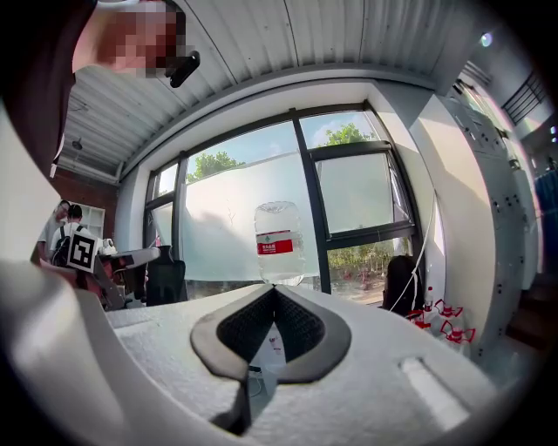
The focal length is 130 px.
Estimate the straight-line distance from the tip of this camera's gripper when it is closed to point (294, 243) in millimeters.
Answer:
497

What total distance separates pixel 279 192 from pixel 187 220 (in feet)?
3.932

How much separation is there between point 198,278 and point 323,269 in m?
1.375

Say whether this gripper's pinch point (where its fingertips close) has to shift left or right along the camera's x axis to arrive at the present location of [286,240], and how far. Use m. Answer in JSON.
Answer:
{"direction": "right", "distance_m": 0.046}

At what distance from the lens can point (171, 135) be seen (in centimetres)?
134.0

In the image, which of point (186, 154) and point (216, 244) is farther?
point (186, 154)

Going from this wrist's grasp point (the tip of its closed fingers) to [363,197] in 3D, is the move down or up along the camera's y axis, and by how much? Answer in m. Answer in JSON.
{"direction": "up", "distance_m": 0.248}

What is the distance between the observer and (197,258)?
1371 millimetres

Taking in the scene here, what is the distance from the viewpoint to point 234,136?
1452 millimetres

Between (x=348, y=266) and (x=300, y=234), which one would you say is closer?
(x=300, y=234)

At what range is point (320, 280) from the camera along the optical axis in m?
1.009

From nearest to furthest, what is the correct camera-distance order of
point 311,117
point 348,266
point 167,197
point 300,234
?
point 300,234
point 348,266
point 311,117
point 167,197

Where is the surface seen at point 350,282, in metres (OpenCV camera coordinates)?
(0.616, 0.539, 0.978)

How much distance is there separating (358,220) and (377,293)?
0.688m

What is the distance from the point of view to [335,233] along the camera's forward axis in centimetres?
100.6

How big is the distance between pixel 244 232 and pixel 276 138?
42.03 inches

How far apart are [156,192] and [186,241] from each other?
1.190 meters

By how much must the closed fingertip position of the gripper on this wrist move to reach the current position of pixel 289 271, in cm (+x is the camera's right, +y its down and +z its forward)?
(5.7, 17.7, 45.2)

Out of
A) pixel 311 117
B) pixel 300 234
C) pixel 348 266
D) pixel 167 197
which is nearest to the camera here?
pixel 300 234

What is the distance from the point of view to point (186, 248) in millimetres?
1430

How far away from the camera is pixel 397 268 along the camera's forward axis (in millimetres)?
741

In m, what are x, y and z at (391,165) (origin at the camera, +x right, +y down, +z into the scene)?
(1.117, -0.529, 1.010)

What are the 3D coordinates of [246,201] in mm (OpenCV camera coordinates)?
(-316, -181, 1304)

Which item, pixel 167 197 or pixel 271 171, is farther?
pixel 167 197

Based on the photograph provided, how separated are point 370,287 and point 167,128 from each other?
292.6cm

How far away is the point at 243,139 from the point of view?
1.439 m

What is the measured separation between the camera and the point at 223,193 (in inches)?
54.61
